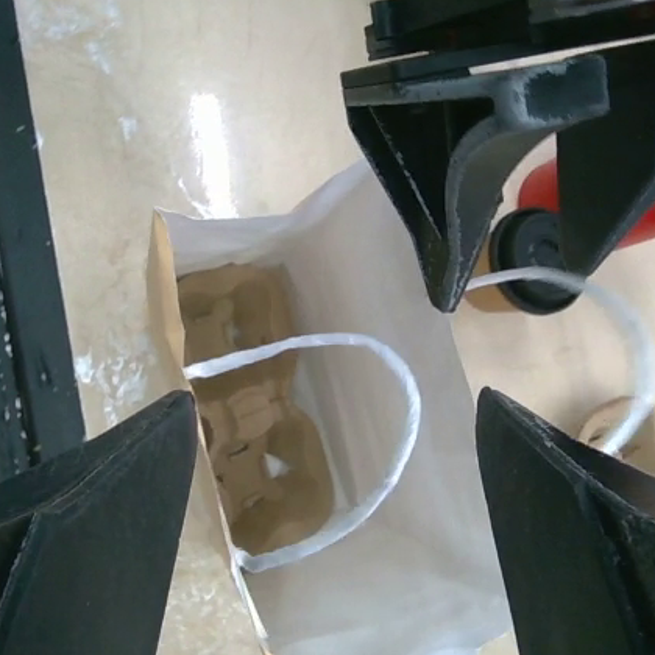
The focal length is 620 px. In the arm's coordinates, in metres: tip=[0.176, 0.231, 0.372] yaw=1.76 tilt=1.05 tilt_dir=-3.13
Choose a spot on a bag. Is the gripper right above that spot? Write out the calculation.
Bag: at (382, 640)
Spot straight below the gripper: (201, 415)
Gap right in the picture ≈ 0.071 m
Gap up in the picture ≈ -0.109 m
Picture right, in the arm's axes = (cos(yaw), sin(yaw)) = (cos(1.76), sin(1.76)) = (-0.188, 0.982)
Picture up, in the arm's axes = (-sin(yaw), cos(yaw)) = (-0.982, -0.188)
Move = gap right * picture right + gap up * picture up = 0.071 * (-0.188, 0.982) + (-0.109) * (-0.982, -0.188) = (0.094, 0.090) m
Target = tip + move = (0.176, 0.231) + (0.094, 0.090) = (0.270, 0.321) m
Distance to move = sqrt(0.094^2 + 0.090^2) = 0.130 m
Lined up (within 0.02 m)? 0.130 >= 0.02, so no
